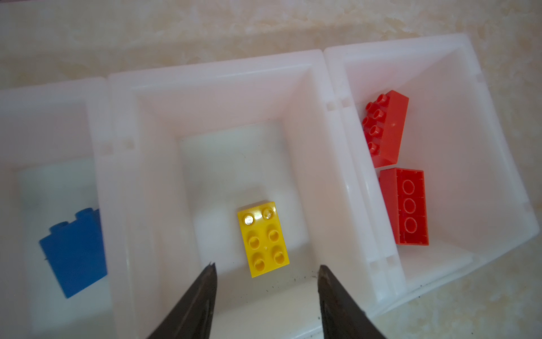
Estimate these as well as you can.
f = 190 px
Suppose you tipped the photo onto its side so its top edge faced right. Which of the blue lego @ x=72, y=247 or the red lego @ x=401, y=182 would sit nearer the right edge?
The red lego
With only the camera's flash lighting them and equally reflective surfaces, which should I tell someone will look dimmer, the red lego @ x=401, y=182 or the blue lego @ x=72, y=247?
The red lego
Is the sign of range_to(the red lego @ x=401, y=182) minus range_to(the blue lego @ x=72, y=247) negative or positive?
Positive
If you average the pixel positions of the yellow lego @ x=258, y=219 and the blue lego @ x=72, y=247, is the result to the right or left of the yellow lego @ x=258, y=219?
Left
To help a person at the camera spot the red lego @ x=401, y=182, should I tell them it's left or right of the blue lego @ x=72, y=247?
Right
Which way would you flick the red lego @ x=401, y=182, right or left from the camera's view, to shrink its gap to the yellow lego @ x=258, y=219?
Left
